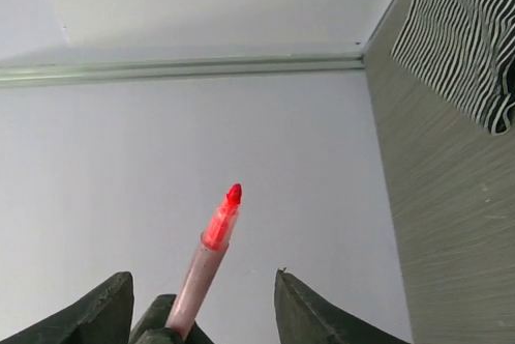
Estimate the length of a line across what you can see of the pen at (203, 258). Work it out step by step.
True size ~ 1.0 cm
Edges: (194, 254), (219, 265)
Size in the image = sqrt((219 - 194)**2 + (265 - 254)**2) = 27 px
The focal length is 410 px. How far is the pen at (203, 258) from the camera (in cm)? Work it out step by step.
Distance = focal length * true size / size in the image = 410 * 1.0 / 27 = 15.2 cm
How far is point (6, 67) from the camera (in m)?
0.846
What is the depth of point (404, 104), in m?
0.676
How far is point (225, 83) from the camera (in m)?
0.871
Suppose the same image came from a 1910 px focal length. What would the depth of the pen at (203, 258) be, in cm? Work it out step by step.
Distance = focal length * true size / size in the image = 1910 * 1.0 / 27 = 70.7 cm
